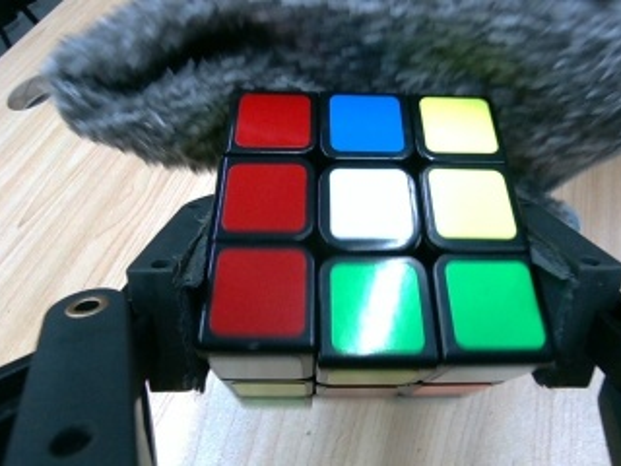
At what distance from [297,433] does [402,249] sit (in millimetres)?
122

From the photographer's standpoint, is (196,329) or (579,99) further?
(579,99)

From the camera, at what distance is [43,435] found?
49 millimetres

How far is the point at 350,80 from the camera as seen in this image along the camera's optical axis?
0.10m

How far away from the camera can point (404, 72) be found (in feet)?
0.31

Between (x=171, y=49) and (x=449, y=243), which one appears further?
(x=171, y=49)

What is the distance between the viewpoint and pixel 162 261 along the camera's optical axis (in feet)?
0.25

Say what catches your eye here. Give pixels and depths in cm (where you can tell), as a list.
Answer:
- cube [373, 224]: 8.0 cm
- grey band [354, 49]

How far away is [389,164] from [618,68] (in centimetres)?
6.4

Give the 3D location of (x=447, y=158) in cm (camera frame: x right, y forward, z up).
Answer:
(2.8, 8.6, 1.5)

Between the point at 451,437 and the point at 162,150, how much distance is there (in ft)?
0.46

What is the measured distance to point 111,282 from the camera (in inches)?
9.18

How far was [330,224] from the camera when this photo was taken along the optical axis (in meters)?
0.08

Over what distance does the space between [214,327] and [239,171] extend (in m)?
0.03

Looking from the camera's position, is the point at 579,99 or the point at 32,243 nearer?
the point at 579,99

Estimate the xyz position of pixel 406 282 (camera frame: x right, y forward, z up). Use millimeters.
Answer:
(17, 74, -9)

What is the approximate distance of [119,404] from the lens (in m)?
0.05

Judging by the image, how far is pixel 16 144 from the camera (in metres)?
0.33
